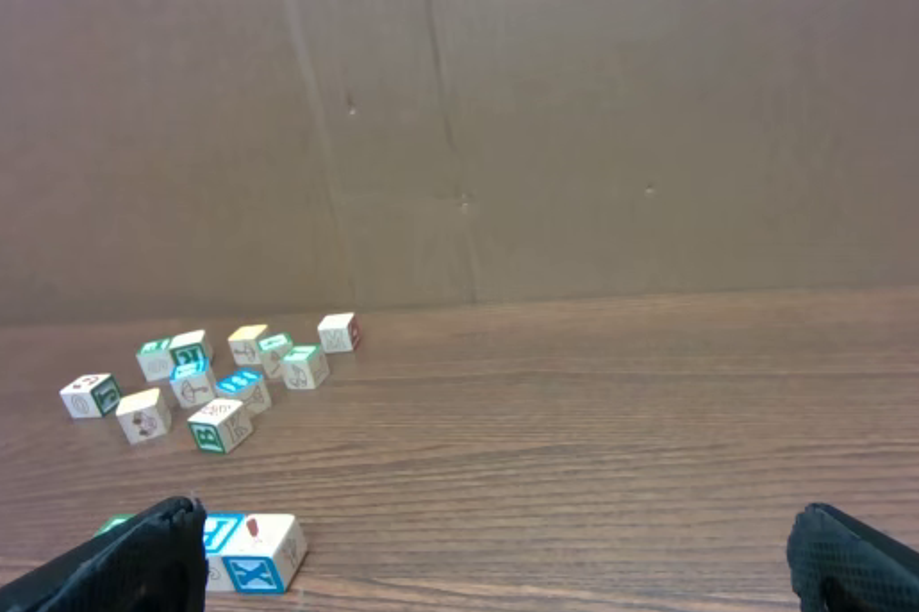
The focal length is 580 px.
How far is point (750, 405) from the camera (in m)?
0.424
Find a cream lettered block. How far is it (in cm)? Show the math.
Position in the image: (145, 413)
Edges: (136, 392), (151, 438)
Apparent size = √((151 - 136)² + (438 - 392)²) = 48 px
Actual size ≈ 4.1 cm
Distance from the camera = focal length · actual size / apparent size = 580 · 4.1 / 48 = 49.5 cm
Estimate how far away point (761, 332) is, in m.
0.522
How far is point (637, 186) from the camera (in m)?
0.578
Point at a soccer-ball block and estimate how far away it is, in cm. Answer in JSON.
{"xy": [307, 368], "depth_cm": 51.8}
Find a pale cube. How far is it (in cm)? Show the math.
Position in the image: (220, 421)
Edges: (197, 445), (243, 408)
Apparent size = √((243 - 197)² + (445 - 408)²) = 59 px
Actual size ≈ 4.5 cm
Distance from the camera = focal length · actual size / apparent size = 580 · 4.5 / 59 = 44.2 cm
